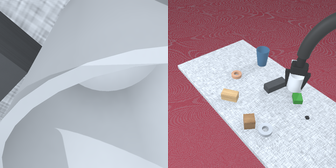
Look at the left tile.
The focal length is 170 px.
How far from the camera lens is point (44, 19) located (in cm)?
12.2

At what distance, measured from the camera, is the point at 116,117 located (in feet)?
0.416

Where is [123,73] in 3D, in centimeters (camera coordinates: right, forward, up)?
(3.3, 14.2, 0.9)

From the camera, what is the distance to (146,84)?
137mm

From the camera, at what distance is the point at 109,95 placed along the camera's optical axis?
148mm

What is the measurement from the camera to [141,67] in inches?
5.45

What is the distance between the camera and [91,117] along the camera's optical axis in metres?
0.125

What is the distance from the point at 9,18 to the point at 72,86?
6.8 cm

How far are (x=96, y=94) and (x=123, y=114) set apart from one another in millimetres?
31

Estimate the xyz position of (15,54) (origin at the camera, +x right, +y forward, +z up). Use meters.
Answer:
(-0.042, 0.103, 0.018)

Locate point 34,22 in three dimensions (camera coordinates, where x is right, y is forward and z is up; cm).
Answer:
(-3.6, 12.3, 4.5)

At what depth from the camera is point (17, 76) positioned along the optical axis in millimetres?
103

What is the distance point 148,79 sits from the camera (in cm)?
13.8

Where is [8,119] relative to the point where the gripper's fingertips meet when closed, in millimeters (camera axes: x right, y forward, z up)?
(-23, -89, 26)

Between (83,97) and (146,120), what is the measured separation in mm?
50

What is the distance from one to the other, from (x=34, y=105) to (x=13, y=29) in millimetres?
103

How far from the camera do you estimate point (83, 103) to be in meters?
0.133
